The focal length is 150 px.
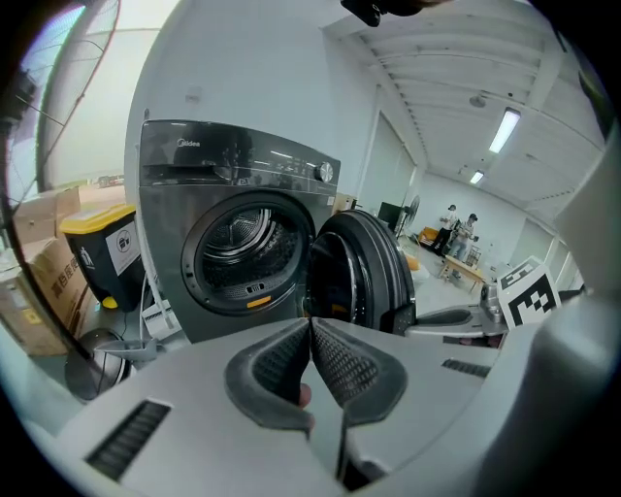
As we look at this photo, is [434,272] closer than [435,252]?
Yes

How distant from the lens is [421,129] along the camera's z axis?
2318mm

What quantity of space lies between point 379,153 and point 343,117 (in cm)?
142.3

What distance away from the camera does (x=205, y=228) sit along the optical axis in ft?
1.057

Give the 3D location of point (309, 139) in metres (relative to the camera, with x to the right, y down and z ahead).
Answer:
(0.003, -0.984, 1.190)

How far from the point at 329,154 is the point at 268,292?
149.3 centimetres

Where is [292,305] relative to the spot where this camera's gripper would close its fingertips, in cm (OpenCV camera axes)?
(-8.8, 24.3, 57.6)

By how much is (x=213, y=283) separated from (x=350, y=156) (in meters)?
1.936

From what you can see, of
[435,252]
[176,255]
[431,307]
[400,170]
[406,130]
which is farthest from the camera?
[435,252]

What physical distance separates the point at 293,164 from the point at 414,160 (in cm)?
527.8

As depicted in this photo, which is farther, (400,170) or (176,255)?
(400,170)

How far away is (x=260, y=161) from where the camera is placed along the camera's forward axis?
0.326m

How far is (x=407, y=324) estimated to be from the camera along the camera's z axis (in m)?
0.168

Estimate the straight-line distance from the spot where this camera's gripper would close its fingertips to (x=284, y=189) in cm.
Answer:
36.9

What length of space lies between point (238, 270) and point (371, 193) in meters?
2.812

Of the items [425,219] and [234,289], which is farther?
[425,219]

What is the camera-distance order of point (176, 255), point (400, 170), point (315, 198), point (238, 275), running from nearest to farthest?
point (176, 255), point (315, 198), point (238, 275), point (400, 170)

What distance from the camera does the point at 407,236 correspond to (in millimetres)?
4795

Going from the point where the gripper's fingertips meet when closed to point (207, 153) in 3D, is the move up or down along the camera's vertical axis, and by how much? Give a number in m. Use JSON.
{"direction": "up", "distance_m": 0.249}

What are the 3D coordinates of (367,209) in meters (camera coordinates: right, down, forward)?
(1.202, -0.737, 2.850)

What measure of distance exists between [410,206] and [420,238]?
8.415 feet

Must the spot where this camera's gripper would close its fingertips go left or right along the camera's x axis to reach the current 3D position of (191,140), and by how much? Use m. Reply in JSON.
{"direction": "left", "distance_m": 0.250}

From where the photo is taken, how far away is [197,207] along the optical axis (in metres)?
0.283

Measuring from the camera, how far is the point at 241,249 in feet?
2.656

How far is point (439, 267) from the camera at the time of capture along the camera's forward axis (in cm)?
304.0

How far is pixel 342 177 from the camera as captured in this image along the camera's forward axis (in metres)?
1.710

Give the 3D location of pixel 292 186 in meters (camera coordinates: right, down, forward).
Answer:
(-0.048, -0.172, 0.415)
